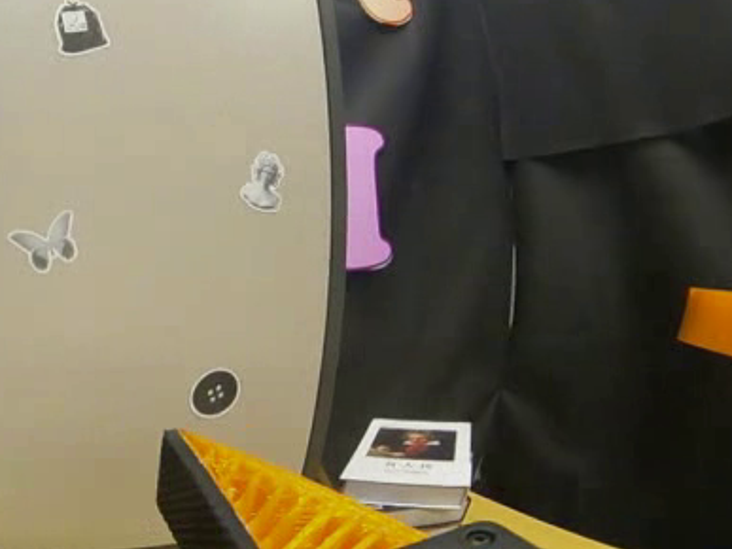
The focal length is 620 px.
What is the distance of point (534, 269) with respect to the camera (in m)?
1.212

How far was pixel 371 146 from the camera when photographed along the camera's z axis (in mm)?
1116

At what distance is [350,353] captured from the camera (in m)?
1.142

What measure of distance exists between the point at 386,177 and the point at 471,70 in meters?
0.333

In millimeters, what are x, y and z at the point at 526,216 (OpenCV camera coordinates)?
(337, -110, 1213)

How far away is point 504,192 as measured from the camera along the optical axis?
126.1cm

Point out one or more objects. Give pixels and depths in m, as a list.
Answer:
- door [110,190]: 0.396 m

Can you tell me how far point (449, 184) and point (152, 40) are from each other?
34.25 inches

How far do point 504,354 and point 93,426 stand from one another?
3.413 ft

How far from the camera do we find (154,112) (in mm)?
413

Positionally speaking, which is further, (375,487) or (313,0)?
(375,487)

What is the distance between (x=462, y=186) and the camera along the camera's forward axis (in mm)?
1223

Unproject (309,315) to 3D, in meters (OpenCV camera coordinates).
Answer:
(-0.046, 0.037, 0.506)

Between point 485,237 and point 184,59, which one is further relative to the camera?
point 485,237

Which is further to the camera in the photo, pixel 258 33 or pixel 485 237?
pixel 485 237

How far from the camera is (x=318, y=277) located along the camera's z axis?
50.8 centimetres

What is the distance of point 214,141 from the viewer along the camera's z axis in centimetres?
44.3

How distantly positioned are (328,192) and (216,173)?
0.103 m
